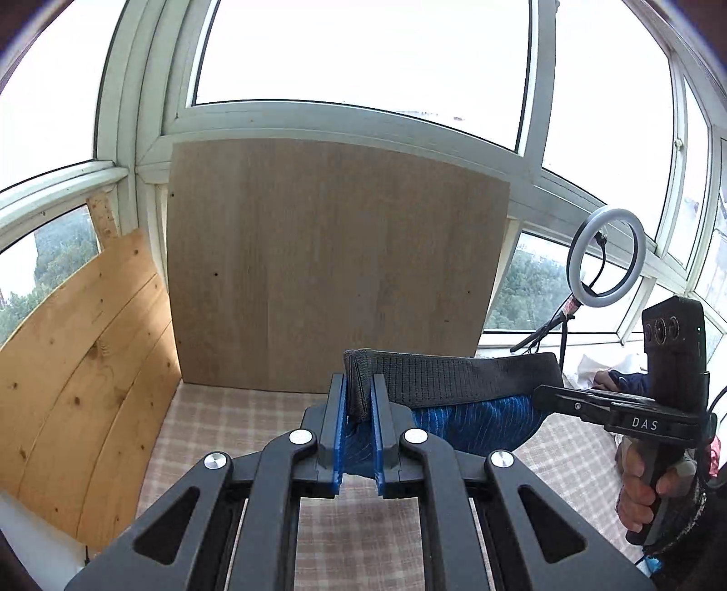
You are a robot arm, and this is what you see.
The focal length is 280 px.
Question: Quick one: depth of point [502, 105]?
1) 43.3 cm
2) 91.8 cm
Answer: 1)

Question: Distance of point [434, 269] from the lens?
1) 49.9 cm
2) 218.6 cm
3) 457.6 cm
4) 104.5 cm
Answer: 1)

Question: How far does the camera sit from point [420, 260]?
1) 48.9 cm
2) 90.6 cm
Answer: 1)

Question: Figure out whether point [257, 157] or point [400, 231] is nearer the camera.
1) point [400, 231]
2) point [257, 157]
Answer: 2)

Question: What's the straight distance from point [400, 231] over to point [299, 282]?
1) 12.6 cm
2) 19.4 cm
Answer: 2)

